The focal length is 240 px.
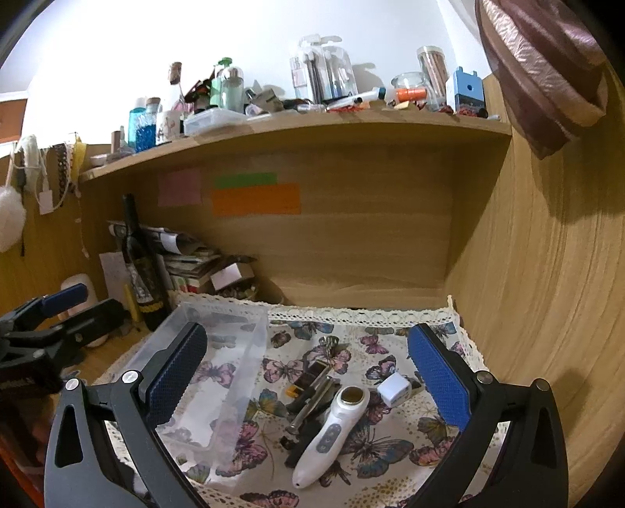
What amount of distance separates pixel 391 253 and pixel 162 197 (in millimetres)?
577

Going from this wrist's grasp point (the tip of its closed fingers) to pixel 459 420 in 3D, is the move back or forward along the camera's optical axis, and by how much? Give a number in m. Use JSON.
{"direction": "back", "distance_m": 0.075}

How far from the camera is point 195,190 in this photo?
518 mm

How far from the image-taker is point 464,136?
0.792ft

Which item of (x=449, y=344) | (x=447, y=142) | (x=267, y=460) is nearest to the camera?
(x=267, y=460)

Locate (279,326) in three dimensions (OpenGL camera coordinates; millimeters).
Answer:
(-49, -124, -438)

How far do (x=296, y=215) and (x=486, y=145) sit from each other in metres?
0.382

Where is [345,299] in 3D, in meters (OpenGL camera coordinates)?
(0.088, -0.088, -0.529)

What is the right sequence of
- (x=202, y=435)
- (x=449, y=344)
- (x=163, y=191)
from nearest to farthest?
(x=202, y=435)
(x=449, y=344)
(x=163, y=191)

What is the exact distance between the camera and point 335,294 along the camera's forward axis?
0.531m

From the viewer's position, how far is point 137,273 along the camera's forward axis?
1.280ft

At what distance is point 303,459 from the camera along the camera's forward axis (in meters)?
0.187

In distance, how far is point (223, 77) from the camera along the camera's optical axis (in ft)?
1.059

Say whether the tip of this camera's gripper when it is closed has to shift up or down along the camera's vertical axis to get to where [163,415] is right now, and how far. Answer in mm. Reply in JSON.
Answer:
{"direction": "down", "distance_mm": 17}

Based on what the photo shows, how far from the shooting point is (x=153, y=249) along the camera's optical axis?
0.427 m

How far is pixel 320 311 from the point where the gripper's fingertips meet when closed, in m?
0.337

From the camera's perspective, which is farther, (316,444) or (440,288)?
(440,288)

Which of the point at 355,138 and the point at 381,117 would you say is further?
the point at 355,138

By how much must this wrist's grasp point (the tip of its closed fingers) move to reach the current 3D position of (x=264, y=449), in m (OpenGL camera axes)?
(-0.048, -0.177, -0.078)

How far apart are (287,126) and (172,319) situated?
0.335 meters

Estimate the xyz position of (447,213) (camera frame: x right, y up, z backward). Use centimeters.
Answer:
(28.6, 9.3, -42.4)

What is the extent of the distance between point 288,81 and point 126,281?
0.581 meters

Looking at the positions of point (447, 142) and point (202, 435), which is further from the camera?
point (447, 142)

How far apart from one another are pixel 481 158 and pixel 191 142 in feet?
1.365

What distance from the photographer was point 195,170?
0.501m

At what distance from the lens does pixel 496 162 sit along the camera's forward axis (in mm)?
231

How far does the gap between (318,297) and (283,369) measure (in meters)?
0.226
